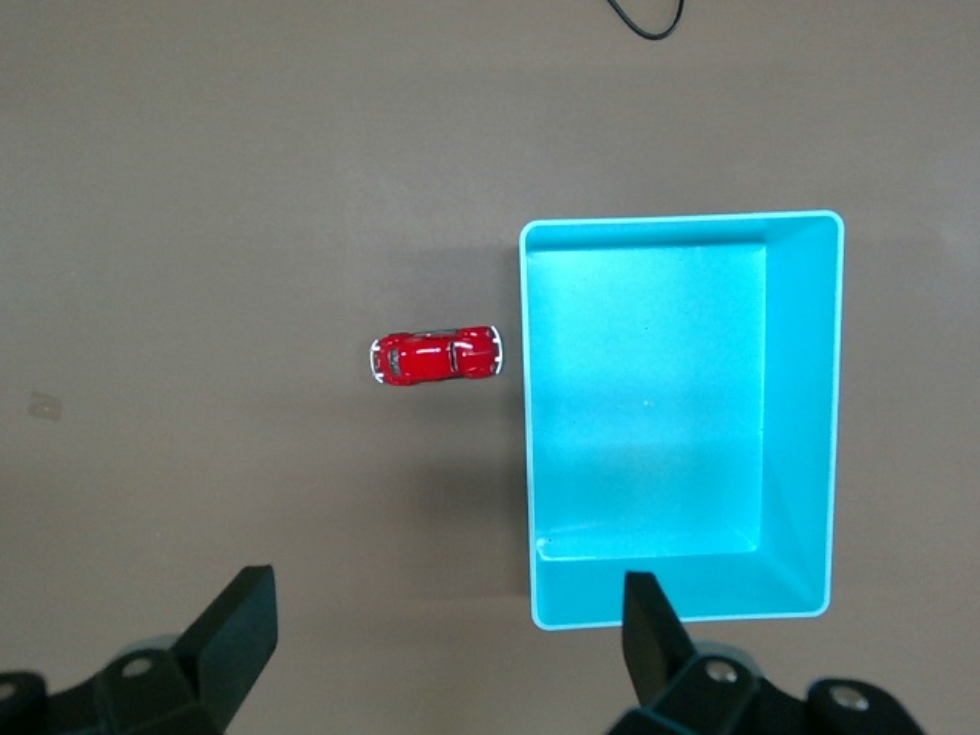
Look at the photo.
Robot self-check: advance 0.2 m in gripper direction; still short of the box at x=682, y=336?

Yes

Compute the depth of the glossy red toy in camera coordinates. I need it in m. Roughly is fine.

About 0.50 m from the camera.

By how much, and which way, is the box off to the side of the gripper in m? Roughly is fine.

0.19 m right or so.

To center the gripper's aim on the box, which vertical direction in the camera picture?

I'd say up.

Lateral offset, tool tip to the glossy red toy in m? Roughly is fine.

Probably 0.06 m left.

